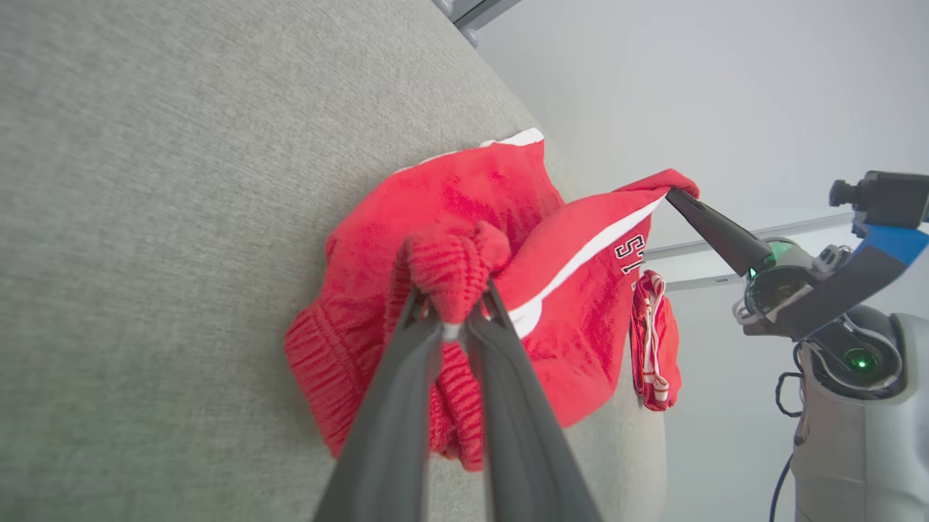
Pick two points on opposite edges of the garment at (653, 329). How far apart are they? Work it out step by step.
True size ≈ 18.0 cm
Edge pixels: (651, 270), (658, 411)
Size in pixels = sqrt((658 - 651)^2 + (411 - 270)^2) = 141 px
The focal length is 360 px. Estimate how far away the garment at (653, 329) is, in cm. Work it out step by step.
Depth = focal length * true size / size in pixels = 360 * 18.0 / 141 = 46.0 cm
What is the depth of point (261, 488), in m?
0.116
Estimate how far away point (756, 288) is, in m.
0.261
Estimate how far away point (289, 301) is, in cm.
13.3
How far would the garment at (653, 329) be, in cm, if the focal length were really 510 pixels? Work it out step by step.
Depth = focal length * true size / size in pixels = 510 * 18.0 / 141 = 65.1 cm
